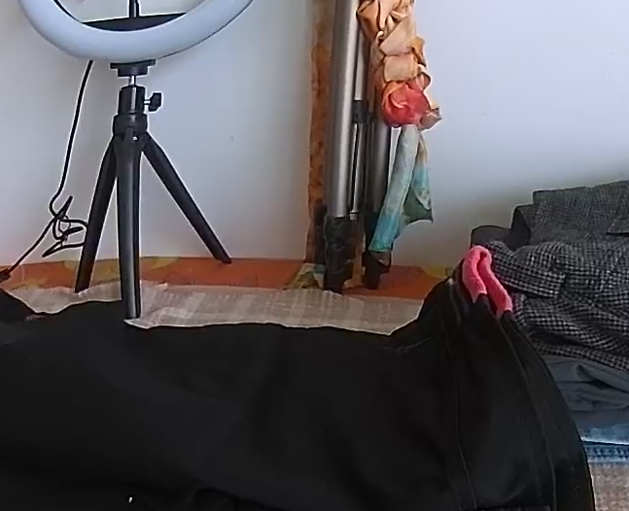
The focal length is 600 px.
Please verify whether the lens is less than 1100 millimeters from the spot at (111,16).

yes

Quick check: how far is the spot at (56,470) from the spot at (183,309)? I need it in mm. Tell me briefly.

The distance is about 213 millimeters.

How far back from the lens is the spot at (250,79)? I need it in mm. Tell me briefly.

About 554 millimeters from the camera.

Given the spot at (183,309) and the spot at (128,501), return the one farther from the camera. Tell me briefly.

The spot at (183,309) is the farther one.

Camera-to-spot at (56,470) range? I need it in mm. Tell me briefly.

The depth is 314 millimeters.

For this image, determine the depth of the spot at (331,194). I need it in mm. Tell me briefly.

Approximately 494 millimeters.

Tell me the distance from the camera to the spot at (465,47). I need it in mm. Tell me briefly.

Roughly 496 millimeters from the viewpoint.

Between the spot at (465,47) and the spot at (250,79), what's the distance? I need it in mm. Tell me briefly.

My estimate is 197 millimeters.

